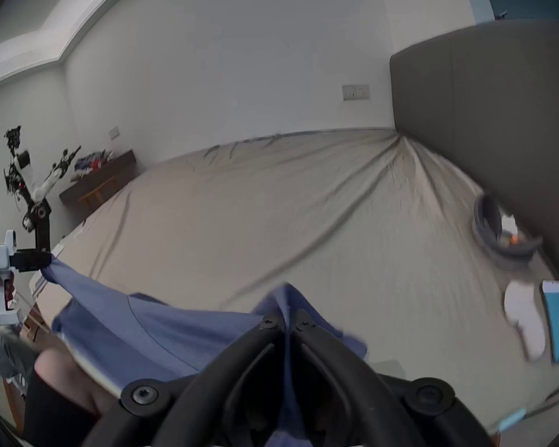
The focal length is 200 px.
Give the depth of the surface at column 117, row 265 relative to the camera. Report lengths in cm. 45.9 cm
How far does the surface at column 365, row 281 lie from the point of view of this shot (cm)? 29.1 cm
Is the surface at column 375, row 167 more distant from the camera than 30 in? no
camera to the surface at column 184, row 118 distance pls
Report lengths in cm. 135.3 cm
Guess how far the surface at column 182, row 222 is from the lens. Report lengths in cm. 57.3 cm
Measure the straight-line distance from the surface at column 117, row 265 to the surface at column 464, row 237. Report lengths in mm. 856 mm
